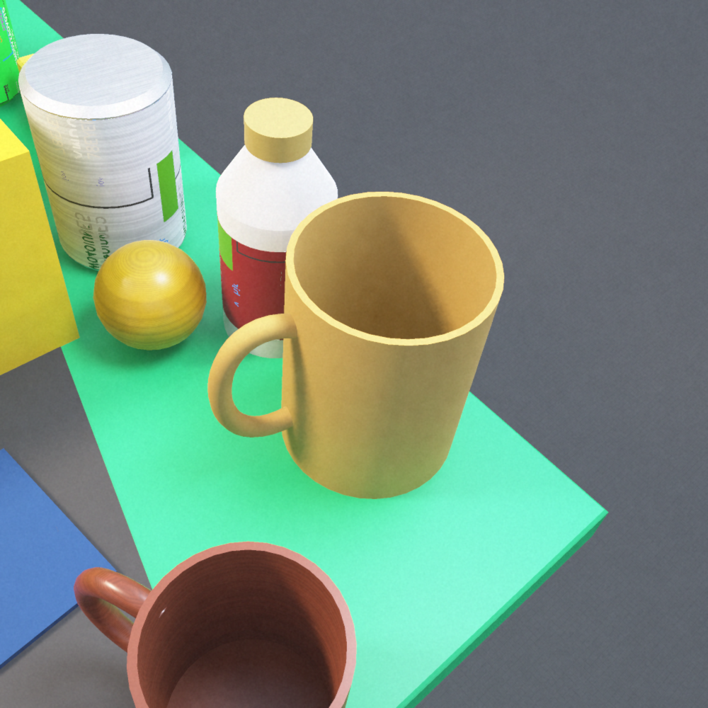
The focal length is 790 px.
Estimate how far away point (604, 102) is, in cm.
192.0
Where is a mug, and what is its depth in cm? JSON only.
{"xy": [229, 630], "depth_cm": 31.5}
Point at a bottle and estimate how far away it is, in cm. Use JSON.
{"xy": [266, 211], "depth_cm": 35.5}
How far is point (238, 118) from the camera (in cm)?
174.6
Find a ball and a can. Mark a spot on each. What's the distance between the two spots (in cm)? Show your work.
Ball: at (149, 294), depth ≈ 38.3 cm
Can: at (105, 143), depth ≈ 38.6 cm
Difference across the image ≈ 7.7 cm
Depth difference = 38.6 − 38.3 = 0.3 cm
Distance = √(difference across the image² + depth difference²) = √(7.7² + 0.3²) = 7.7 cm
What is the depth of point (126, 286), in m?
0.383
